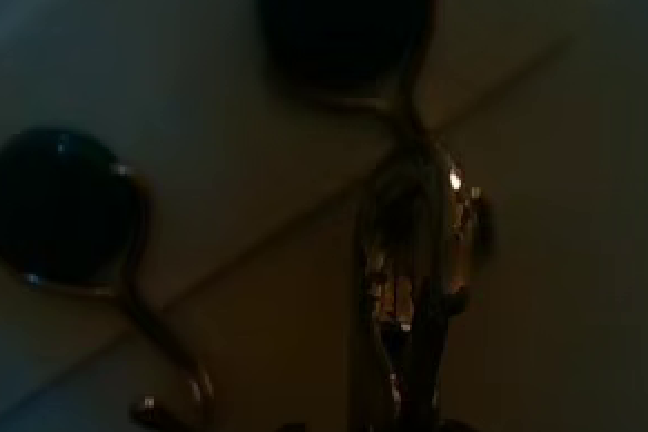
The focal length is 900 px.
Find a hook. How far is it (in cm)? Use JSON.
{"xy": [65, 212], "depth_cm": 11.5}
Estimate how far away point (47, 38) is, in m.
0.107
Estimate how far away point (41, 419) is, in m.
0.128
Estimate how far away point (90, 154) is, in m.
0.112
